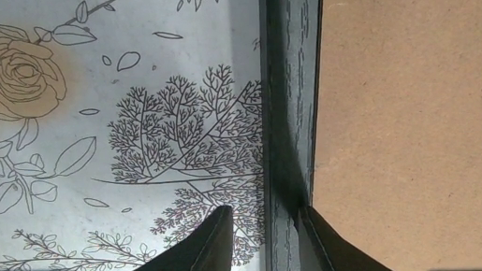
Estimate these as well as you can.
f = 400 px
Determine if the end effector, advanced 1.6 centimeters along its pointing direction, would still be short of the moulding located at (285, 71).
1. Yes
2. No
1
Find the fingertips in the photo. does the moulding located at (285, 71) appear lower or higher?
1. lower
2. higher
2
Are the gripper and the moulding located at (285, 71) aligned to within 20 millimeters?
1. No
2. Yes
1
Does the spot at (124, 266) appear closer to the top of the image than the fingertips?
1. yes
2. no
2
